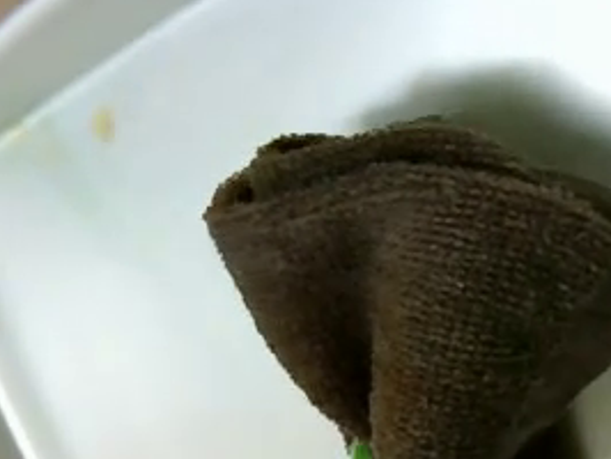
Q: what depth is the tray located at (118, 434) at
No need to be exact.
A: Estimated at 24 cm.
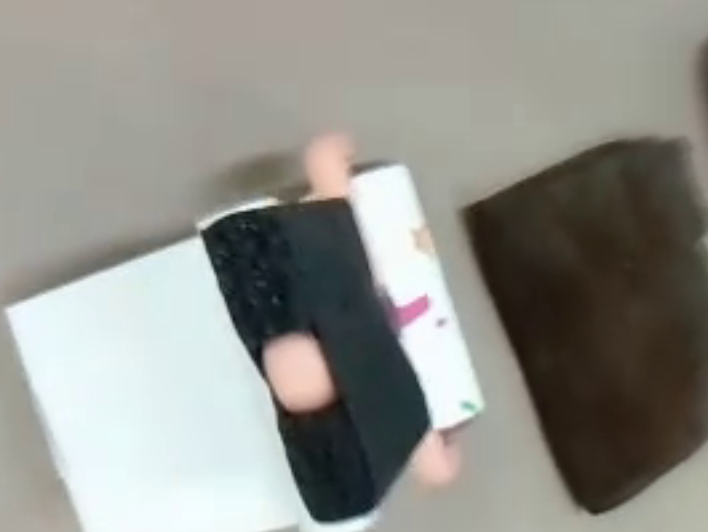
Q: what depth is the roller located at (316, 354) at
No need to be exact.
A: Estimated at 23 cm.
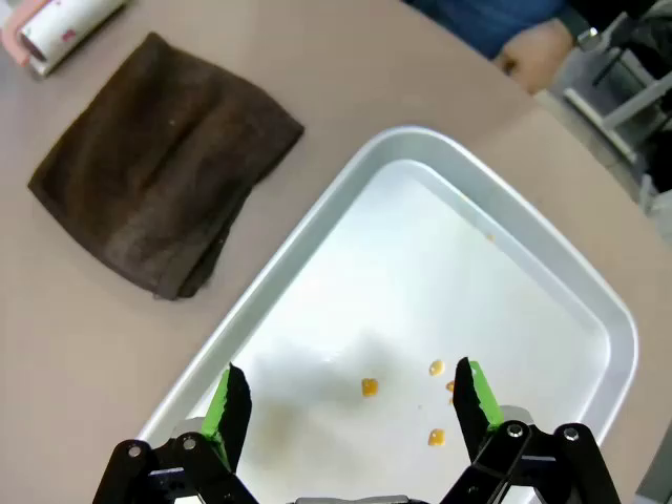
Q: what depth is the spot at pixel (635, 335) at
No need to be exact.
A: Estimated at 26 cm.
